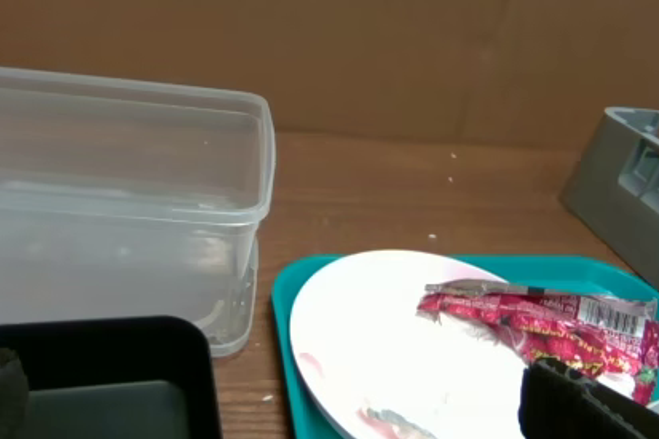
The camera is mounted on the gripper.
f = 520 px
- the round white plate at 382,359 approach-axis distance ahead of gripper: 168 mm.
- lateral move to align with the round white plate at 382,359: Right: 65 mm.
